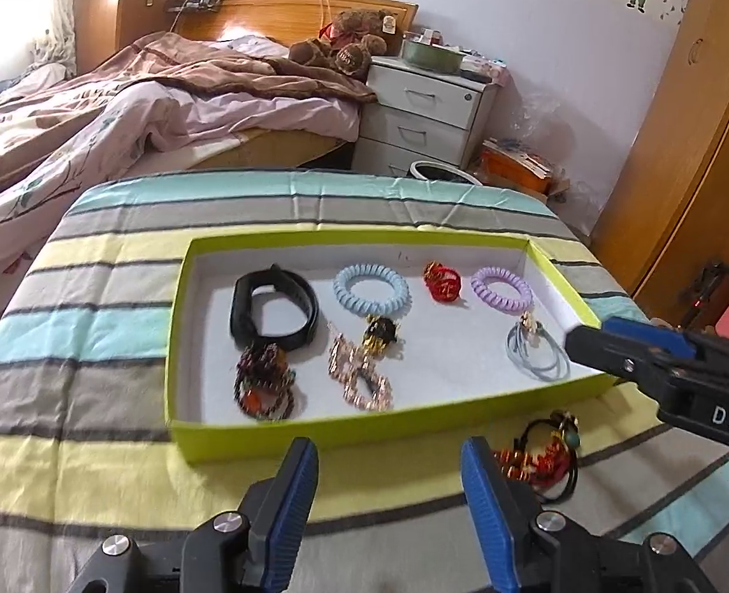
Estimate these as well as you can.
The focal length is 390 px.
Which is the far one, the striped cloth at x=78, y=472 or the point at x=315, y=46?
The point at x=315, y=46.
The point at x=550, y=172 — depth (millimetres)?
Around 1412 millimetres.
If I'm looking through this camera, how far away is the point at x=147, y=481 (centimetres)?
Close to 14.9 centimetres.
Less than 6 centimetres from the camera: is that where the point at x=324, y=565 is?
no
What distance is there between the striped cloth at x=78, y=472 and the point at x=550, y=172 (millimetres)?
roughly 1662 millimetres
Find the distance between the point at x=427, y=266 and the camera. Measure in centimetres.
Looks like 30.9 centimetres.
